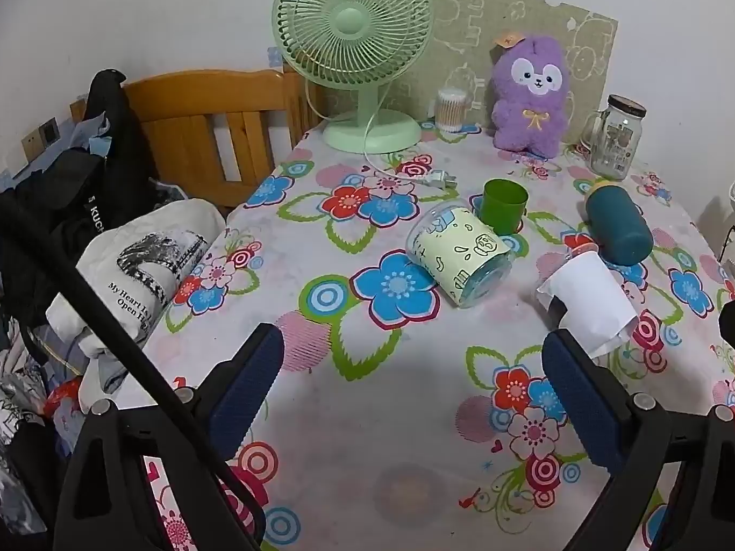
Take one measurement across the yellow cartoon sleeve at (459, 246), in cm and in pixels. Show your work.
Actual size ≈ 6.2 cm
Opposite edges: (432, 275), (482, 223)
Size in pixels = √((482 - 432)² + (275 - 223)²) = 72 px
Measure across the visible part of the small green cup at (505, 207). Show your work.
Actual size ≈ 4.9 cm
Opposite edges: (481, 202), (523, 212)
Size in pixels = √((523 - 481)² + (212 - 202)²) = 43 px
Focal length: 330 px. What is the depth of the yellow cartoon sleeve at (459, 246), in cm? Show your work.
Distance = focal length × actual size / size in pixels = 330 × 6.2 / 72 = 28.4 cm
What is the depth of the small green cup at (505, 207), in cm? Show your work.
Distance = focal length × actual size / size in pixels = 330 × 4.9 / 43 = 37.6 cm
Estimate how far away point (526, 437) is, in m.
0.198
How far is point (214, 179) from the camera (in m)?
0.753
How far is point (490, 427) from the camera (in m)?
0.206
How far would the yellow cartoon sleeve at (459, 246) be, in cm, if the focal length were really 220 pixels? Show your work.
Distance = focal length × actual size / size in pixels = 220 × 6.2 / 72 = 18.9 cm
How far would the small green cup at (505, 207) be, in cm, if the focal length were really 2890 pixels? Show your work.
Distance = focal length × actual size / size in pixels = 2890 × 4.9 / 43 = 329.3 cm
